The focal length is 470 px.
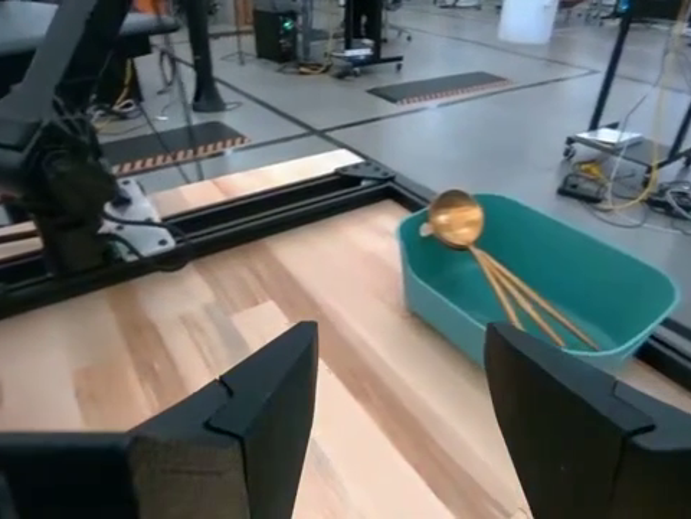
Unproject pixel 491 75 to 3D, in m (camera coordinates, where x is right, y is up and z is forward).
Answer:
(1.379, 1.729, 4.351)

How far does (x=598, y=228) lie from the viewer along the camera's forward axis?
2.224 m

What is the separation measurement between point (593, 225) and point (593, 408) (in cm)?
249.5

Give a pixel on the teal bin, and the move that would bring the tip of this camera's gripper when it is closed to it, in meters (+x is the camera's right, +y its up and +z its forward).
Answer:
(570, 294), offset (0.192, -0.013, 0.312)

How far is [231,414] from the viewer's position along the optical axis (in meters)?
0.064

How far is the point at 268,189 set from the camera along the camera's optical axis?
602 millimetres

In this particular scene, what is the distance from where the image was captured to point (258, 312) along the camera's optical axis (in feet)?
1.435

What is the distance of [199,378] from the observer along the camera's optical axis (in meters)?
0.371

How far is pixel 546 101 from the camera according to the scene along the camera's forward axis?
3878 millimetres

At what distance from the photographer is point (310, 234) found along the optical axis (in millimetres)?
554

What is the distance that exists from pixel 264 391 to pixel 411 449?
27.7 cm

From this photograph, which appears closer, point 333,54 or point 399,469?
point 399,469

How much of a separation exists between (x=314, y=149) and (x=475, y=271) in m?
2.556

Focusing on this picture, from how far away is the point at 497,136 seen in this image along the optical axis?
3.204m

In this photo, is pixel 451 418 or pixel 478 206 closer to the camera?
pixel 451 418

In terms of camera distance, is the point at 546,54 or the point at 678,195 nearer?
the point at 678,195

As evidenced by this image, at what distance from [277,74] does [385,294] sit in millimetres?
4390

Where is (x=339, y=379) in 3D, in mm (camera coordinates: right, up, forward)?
(-5, -95, 370)
